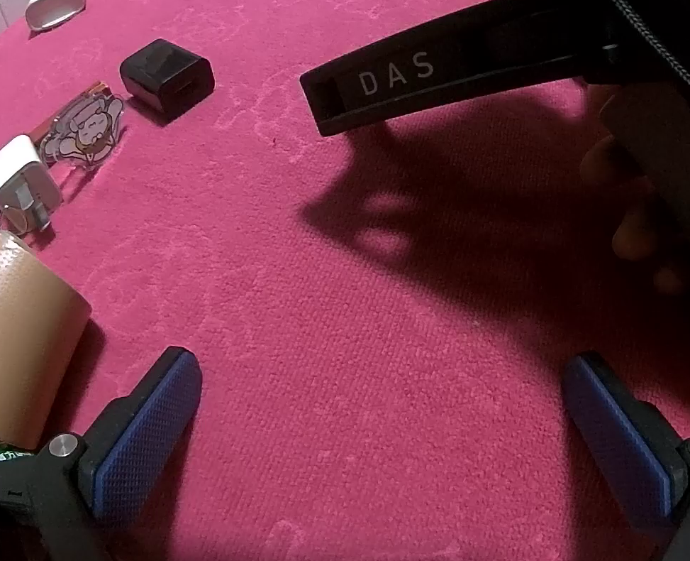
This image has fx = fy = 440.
A straight line from the surface at x=77, y=386 to the surface at x=512, y=137 would be 18 cm long.
The photo places the surface at x=599, y=528 at a depth of 9 cm.
Between the surface at x=420, y=346 and the surface at x=34, y=197, the one more in the foreground is the surface at x=420, y=346.
